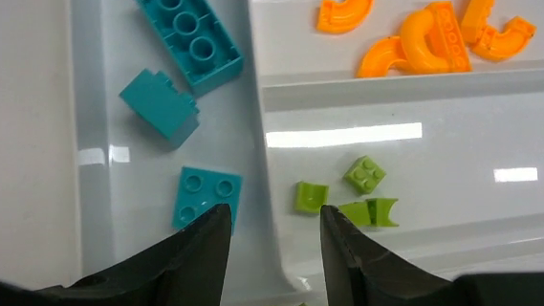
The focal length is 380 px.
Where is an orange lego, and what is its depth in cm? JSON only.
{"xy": [337, 18], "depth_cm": 22.1}
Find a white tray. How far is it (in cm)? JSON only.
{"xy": [487, 153], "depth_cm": 23.5}
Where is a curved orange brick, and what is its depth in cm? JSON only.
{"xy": [495, 47], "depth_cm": 23.6}
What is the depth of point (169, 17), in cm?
19.8
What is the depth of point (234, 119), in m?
0.215
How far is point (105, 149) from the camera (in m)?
0.203
